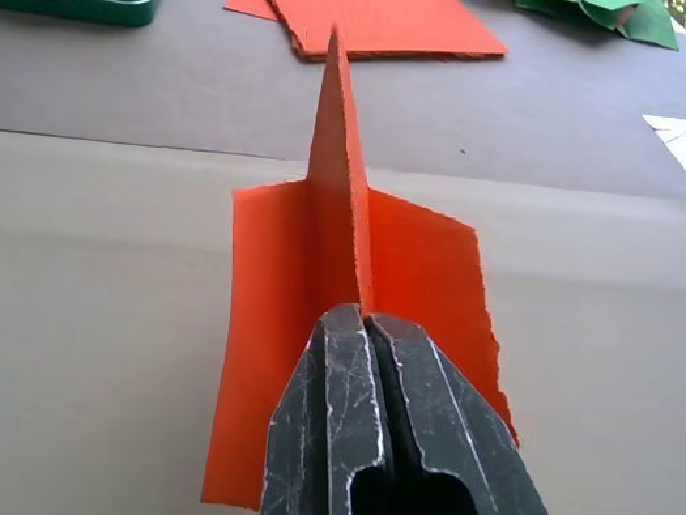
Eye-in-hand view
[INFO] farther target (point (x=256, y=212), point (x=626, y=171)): point (x=626, y=171)
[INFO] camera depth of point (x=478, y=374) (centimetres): 11
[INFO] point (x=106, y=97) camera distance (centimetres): 20
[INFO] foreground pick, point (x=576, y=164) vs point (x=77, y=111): point (x=77, y=111)
